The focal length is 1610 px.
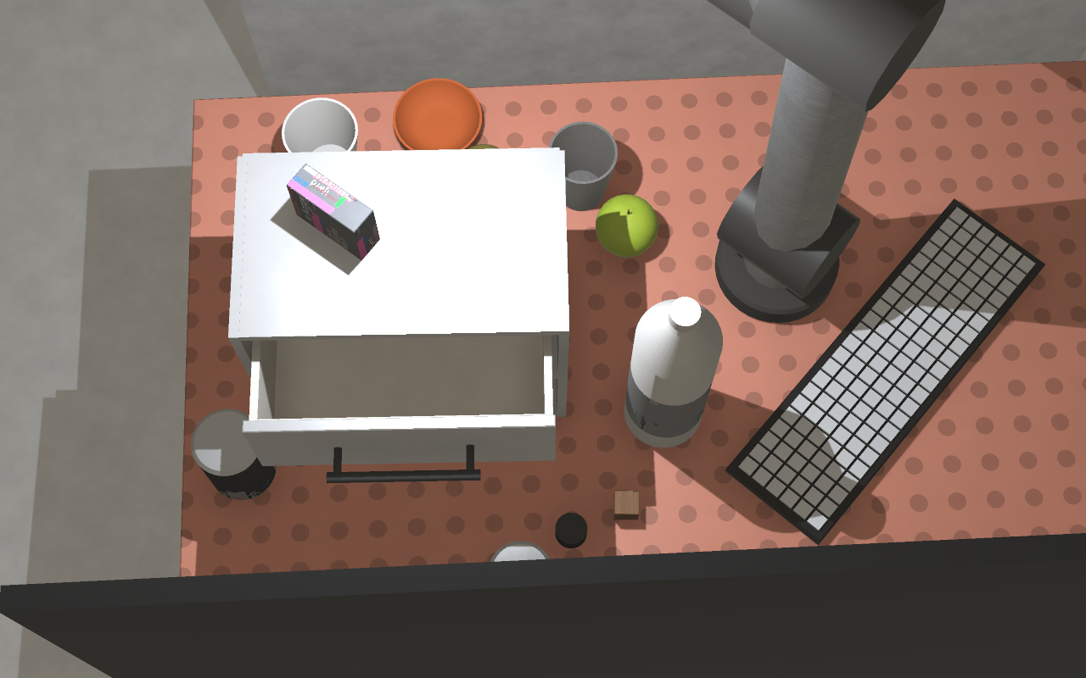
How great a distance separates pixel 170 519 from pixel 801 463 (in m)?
1.255

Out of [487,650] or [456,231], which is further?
[456,231]

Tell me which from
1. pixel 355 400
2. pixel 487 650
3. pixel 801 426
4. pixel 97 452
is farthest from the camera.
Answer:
pixel 97 452

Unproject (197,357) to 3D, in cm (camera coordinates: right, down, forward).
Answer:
(-39.6, 2.1, 184.1)

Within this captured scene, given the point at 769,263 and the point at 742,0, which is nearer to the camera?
the point at 742,0

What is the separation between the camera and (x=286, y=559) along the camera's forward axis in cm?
176.0

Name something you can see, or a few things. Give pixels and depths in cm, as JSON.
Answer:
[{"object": "cup", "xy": [320, 127], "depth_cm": 189.8}]

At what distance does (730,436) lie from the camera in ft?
5.930

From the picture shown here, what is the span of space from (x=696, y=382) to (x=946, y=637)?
0.340m

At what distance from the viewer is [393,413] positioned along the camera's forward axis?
166.4 centimetres

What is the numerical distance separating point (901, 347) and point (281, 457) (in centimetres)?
71.1

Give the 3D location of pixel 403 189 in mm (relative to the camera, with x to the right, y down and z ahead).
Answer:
(-140, -150, 1609)

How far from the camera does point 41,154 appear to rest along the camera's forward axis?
287.0 cm

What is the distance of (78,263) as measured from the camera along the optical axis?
110.13 inches

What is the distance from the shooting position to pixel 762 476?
1774 millimetres

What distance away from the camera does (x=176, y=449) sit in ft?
8.797

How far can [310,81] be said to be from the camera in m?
2.627

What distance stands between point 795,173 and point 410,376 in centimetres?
45.2
